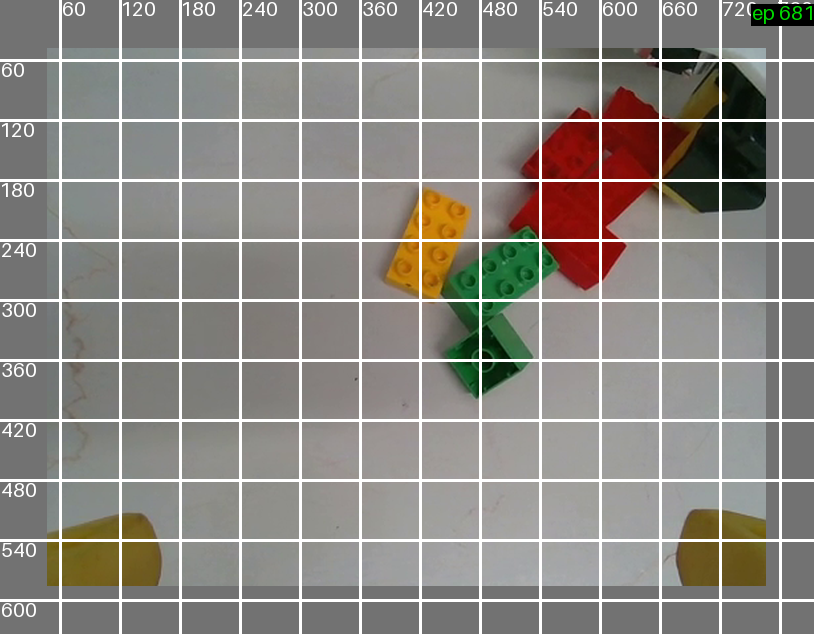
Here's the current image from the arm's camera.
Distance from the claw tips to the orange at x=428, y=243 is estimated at 226 mm.
